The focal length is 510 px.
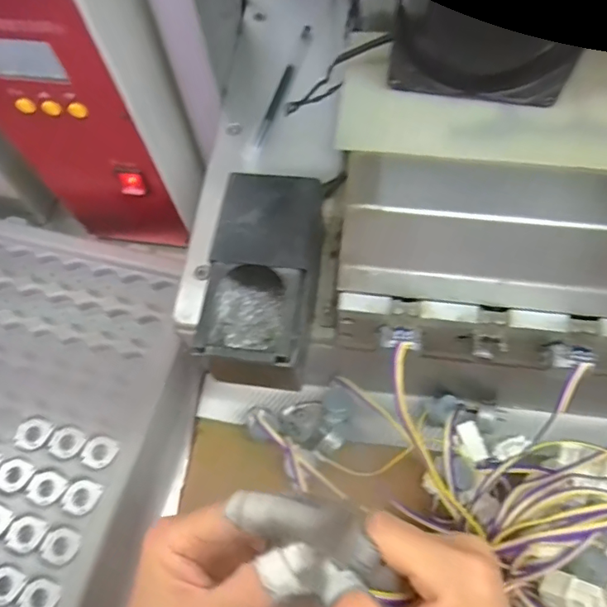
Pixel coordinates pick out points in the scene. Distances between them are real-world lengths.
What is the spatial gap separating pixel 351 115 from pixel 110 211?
1.025 feet

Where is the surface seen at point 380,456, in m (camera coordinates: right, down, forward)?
(0.059, 0.116, 0.385)

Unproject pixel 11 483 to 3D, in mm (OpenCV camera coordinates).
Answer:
(-234, 145, 407)

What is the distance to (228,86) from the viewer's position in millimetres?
418

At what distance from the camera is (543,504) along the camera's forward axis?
0.985 ft

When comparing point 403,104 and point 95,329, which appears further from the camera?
point 95,329

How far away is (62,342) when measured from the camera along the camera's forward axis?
467mm

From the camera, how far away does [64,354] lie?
0.463m

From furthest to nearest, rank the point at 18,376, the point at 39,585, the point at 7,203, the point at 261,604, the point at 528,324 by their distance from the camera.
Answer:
the point at 7,203
the point at 18,376
the point at 39,585
the point at 528,324
the point at 261,604

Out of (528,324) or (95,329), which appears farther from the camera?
(95,329)

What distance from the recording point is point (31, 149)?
0.424 m

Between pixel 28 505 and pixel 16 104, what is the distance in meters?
0.305

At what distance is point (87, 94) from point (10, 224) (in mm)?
226

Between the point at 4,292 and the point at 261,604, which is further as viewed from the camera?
the point at 4,292

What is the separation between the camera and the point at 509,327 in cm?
25.9

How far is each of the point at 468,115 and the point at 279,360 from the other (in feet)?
0.548

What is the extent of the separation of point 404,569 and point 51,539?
31.0 centimetres

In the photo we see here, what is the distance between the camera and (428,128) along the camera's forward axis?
274 mm

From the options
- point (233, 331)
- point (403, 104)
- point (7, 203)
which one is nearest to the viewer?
point (403, 104)

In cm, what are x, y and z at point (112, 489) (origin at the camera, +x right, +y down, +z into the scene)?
(-15.0, 14.6, 39.9)

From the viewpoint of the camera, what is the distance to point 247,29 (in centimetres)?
44.4

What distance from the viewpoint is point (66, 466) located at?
410mm

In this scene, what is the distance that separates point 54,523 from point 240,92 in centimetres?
37.3
